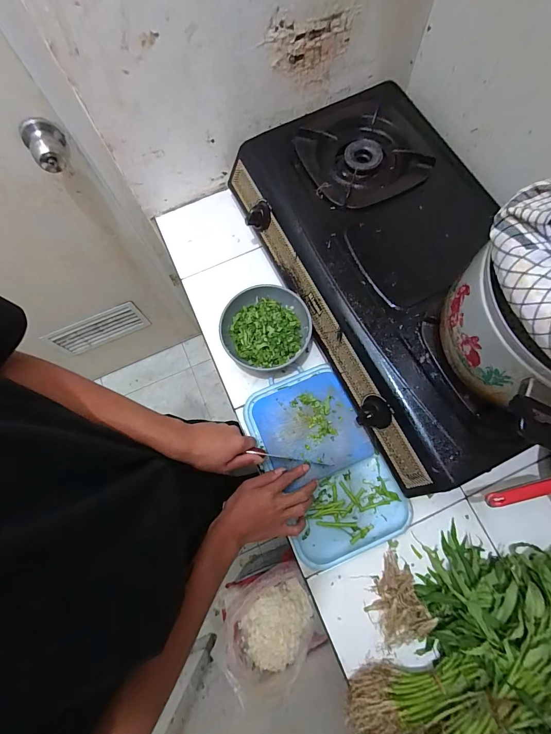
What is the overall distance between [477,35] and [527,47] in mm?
93

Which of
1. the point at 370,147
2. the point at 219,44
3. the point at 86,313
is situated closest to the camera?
the point at 219,44

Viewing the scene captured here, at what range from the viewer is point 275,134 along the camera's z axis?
0.636 metres

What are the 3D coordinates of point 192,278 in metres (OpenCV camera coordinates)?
(-0.174, -0.186, 0.700)

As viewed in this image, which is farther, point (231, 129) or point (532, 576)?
point (231, 129)

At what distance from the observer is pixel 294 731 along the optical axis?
0.667m

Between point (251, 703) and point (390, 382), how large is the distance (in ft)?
2.796

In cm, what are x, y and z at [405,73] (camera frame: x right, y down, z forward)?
(27.1, -61.2, 69.5)

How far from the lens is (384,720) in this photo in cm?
43.0

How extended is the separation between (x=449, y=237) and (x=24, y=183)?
2.576ft

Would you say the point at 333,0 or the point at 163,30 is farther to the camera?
the point at 333,0

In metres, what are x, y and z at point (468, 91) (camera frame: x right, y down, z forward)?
(0.349, -0.498, 0.604)

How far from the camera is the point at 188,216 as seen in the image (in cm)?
74.3

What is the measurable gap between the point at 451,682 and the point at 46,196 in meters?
1.067

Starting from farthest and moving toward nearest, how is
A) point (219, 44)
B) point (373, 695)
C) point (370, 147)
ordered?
point (370, 147), point (219, 44), point (373, 695)

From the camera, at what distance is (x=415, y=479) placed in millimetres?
503

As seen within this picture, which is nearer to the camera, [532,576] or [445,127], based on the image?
[532,576]

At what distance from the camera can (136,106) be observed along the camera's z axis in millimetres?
536

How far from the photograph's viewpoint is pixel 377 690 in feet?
1.480

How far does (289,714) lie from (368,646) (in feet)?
1.301

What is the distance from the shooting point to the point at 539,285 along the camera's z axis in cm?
27.9

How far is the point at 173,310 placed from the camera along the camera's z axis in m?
1.201

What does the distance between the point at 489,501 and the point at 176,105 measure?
793 mm
